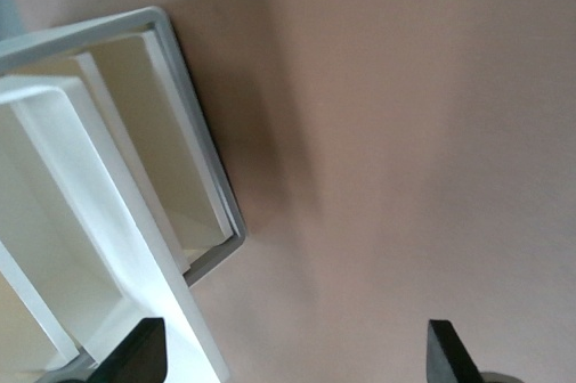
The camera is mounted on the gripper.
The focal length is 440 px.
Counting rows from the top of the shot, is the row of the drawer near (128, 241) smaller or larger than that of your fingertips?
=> smaller
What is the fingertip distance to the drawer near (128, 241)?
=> 28.3 cm
